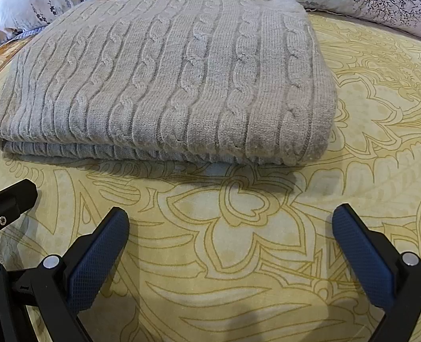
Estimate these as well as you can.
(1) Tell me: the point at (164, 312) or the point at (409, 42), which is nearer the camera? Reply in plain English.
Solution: Pretty sure it's the point at (164, 312).
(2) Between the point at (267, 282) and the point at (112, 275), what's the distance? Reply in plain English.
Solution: approx 7.0 cm
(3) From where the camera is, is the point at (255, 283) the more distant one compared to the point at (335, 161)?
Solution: No.
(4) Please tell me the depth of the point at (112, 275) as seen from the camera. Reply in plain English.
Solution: It's roughly 10.3 cm from the lens.
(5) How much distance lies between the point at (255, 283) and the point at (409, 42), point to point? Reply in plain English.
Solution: ~35.2 cm
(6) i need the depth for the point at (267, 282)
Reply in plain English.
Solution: I'd say 9.7 cm.
